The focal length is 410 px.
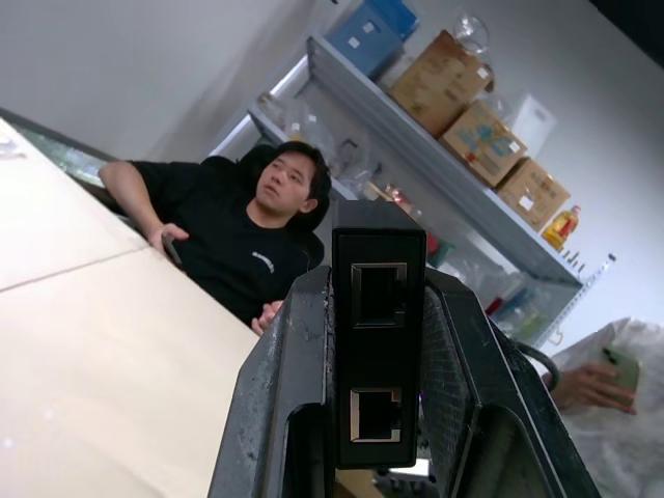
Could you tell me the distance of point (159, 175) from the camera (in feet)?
3.345

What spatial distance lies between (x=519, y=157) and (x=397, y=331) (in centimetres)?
163.0

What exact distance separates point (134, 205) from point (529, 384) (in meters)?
0.957

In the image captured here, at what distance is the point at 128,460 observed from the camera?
0.272 meters

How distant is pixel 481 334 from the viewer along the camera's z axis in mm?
68

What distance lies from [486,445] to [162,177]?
108.1 cm

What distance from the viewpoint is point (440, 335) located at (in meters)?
0.073

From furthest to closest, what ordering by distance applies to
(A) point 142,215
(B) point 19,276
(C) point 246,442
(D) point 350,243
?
(A) point 142,215 > (B) point 19,276 > (D) point 350,243 > (C) point 246,442

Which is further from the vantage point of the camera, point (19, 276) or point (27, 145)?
point (27, 145)

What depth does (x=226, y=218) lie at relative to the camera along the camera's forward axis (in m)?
1.063

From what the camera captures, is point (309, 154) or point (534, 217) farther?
point (534, 217)

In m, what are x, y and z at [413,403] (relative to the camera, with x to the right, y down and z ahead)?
(0.018, 0.034, 0.091)

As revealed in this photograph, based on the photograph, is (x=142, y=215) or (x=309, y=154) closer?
(x=142, y=215)

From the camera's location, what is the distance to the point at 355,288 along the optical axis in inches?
3.32

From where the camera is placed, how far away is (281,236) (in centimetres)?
112.8

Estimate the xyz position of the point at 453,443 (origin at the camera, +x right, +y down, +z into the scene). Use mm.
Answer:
(19, 30, 64)

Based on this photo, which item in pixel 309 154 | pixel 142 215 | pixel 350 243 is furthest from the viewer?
pixel 309 154

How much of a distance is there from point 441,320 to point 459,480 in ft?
0.085

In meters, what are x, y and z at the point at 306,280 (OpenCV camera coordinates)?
(-0.005, 0.006, 0.082)

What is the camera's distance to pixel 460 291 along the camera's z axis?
0.080m

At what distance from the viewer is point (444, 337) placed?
7.1 cm

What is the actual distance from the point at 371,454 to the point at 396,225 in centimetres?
5.0
